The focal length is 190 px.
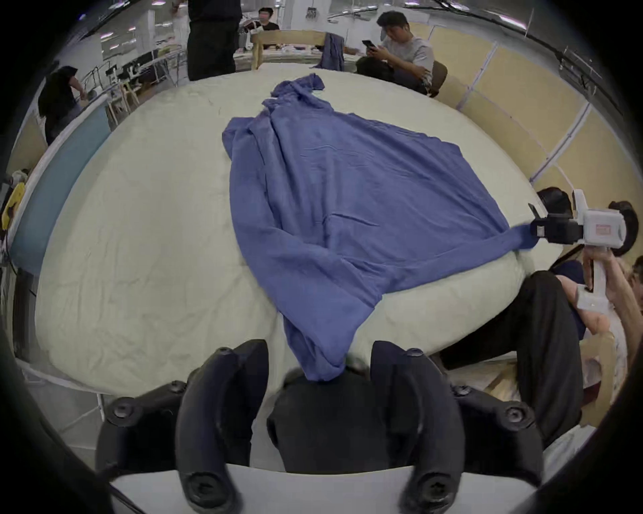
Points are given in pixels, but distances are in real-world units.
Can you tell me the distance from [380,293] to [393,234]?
8.3cm

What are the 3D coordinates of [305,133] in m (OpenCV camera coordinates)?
(-0.028, -0.218, 0.286)

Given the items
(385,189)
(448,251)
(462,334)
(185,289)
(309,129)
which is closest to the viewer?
(185,289)

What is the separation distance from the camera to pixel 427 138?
39.2cm

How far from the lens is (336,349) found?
0.445 ft

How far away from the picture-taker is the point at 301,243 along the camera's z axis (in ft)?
0.582

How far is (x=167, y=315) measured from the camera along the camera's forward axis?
148mm

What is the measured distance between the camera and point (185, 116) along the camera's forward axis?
0.312m

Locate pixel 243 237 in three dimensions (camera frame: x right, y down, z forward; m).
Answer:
(-0.081, -0.022, 0.186)

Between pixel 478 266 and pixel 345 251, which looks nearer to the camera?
pixel 345 251

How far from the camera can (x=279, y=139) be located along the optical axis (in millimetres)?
260

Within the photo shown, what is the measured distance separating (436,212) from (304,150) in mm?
225

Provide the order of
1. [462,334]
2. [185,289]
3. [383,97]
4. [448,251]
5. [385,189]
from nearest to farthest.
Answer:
1. [185,289]
2. [462,334]
3. [448,251]
4. [385,189]
5. [383,97]

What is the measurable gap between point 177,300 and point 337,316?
0.160 m

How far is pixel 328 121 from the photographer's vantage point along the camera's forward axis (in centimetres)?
32.7

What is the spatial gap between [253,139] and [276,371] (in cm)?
31.8

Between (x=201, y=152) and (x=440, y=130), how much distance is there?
2.226 feet

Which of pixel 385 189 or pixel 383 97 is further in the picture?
pixel 383 97

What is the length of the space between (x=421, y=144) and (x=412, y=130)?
76mm

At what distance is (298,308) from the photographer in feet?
0.502

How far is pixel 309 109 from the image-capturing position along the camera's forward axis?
1.102ft

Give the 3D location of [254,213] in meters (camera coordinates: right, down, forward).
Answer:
(-0.073, -0.048, 0.197)
